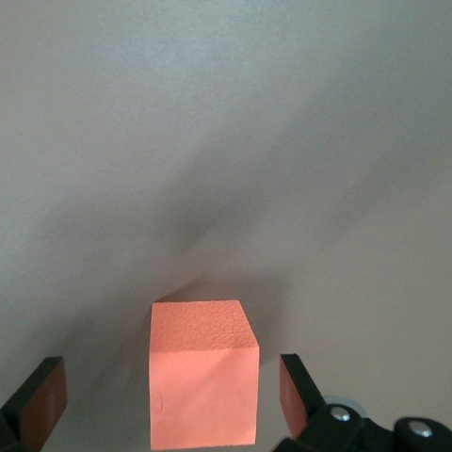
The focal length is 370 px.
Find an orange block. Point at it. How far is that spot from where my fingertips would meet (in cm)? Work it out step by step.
Where the fingertips would meet: pixel (174, 360), depth ≈ 16.4 cm
Orange block: pixel (202, 343), depth ≈ 18.5 cm
Forward = object depth - fingertip depth = 18.5 - 16.4 = 2.1 cm
Right of the fingertips ≈ 1.3 cm
Down from the fingertips ≈ -0.1 cm
Total distance = sqrt(forward^2 + right^2 + down^2) = sqrt(2.1^2 + 1.3^2 + (-0.1)^2) = 2.5 cm
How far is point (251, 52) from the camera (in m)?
0.208
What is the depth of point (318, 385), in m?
0.264
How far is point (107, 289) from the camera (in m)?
0.233
